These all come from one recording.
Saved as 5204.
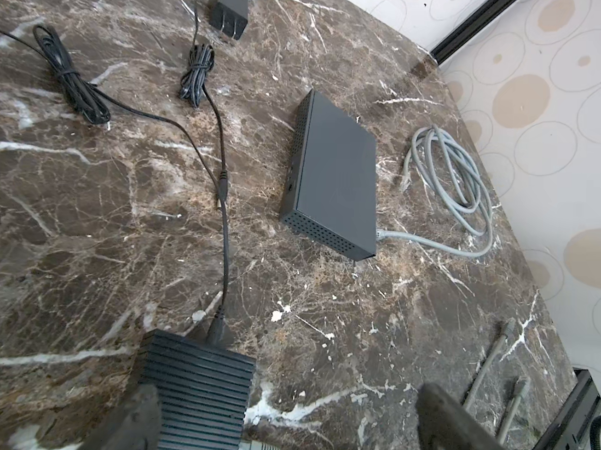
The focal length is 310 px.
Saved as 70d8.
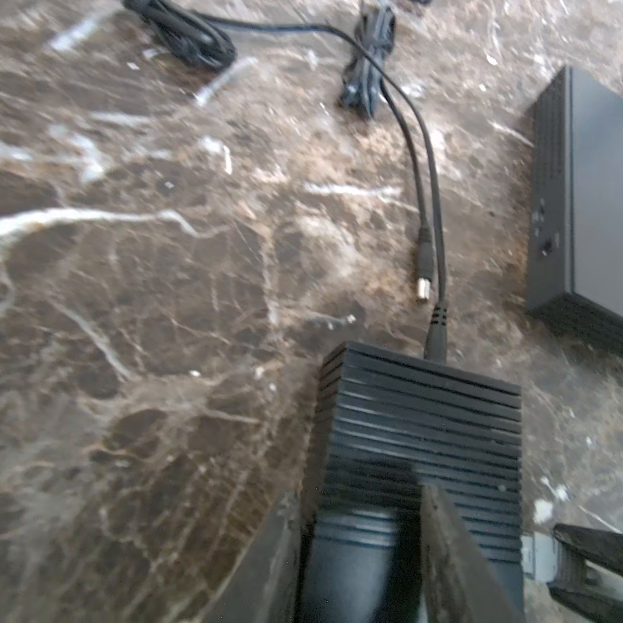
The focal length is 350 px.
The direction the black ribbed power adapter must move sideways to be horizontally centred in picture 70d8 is left.
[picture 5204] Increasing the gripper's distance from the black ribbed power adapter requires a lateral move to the right.
